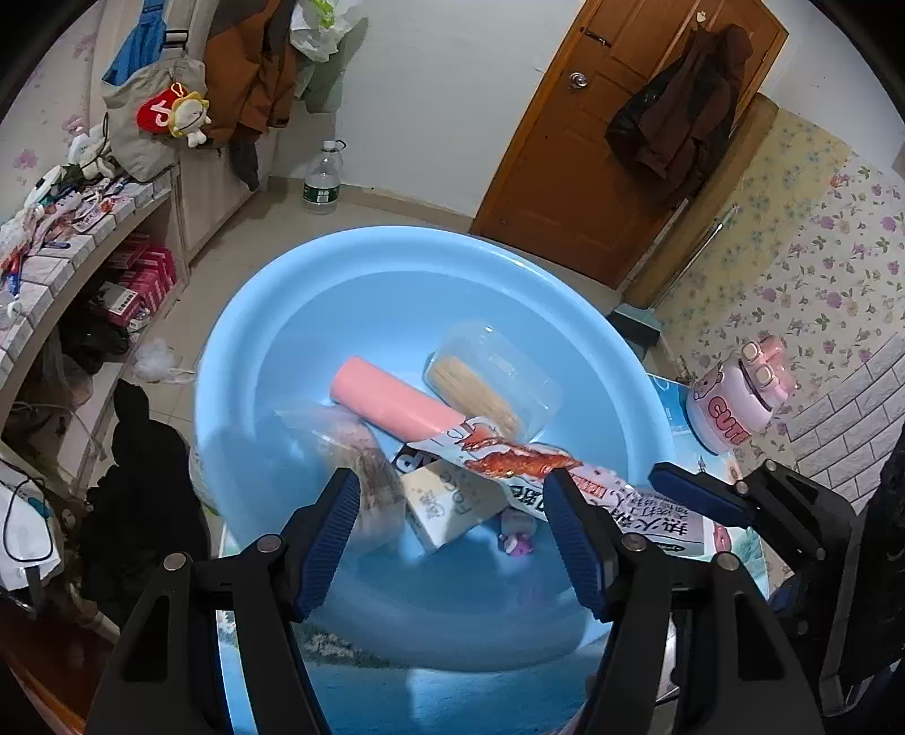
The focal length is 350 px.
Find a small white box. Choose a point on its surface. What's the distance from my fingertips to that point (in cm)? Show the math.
Where the fingertips would meet: at (451, 473), depth ≈ 13.1 cm
Small white box: at (447, 504), depth ≈ 18.8 cm
Ahead = object depth - fingertip depth = 18.8 - 13.1 = 5.7 cm
Right of the fingertips ≈ -0.2 cm
Down from the fingertips ≈ 3.4 cm
Total distance = sqrt(ahead^2 + right^2 + down^2) = sqrt(5.7^2 + (-0.2)^2 + 3.4^2) = 6.6 cm
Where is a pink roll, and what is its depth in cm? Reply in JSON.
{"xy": [395, 404], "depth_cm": 21.2}
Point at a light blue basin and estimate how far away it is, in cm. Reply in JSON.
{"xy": [272, 362], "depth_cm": 15.9}
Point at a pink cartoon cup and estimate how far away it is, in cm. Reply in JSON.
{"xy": [736, 397], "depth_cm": 30.3}
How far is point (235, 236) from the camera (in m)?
1.05
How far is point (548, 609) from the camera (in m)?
0.12
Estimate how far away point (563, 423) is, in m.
0.25
